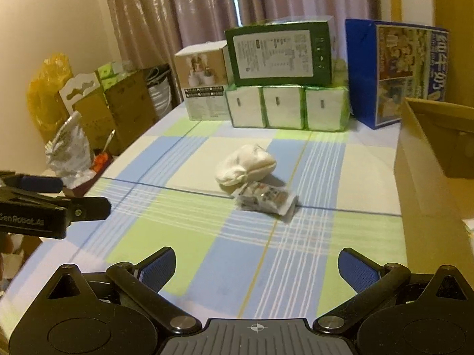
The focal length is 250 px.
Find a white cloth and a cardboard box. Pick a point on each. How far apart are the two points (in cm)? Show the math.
White cloth: at (250, 163), depth ≈ 36.1 cm
Cardboard box: at (395, 61), depth ≈ 39.5 cm
Difference in the image plane ≈ 35.1 cm
Depth difference = 39.5 - 36.1 = 3.4 cm
Straight-line distance = √(difference in the image plane² + depth difference²) = √(35.1² + 3.4²) = 35.3 cm
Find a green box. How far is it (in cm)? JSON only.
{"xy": [288, 51], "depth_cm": 41.5}
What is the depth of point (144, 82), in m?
1.280
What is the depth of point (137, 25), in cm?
141.2
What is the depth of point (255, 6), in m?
1.152
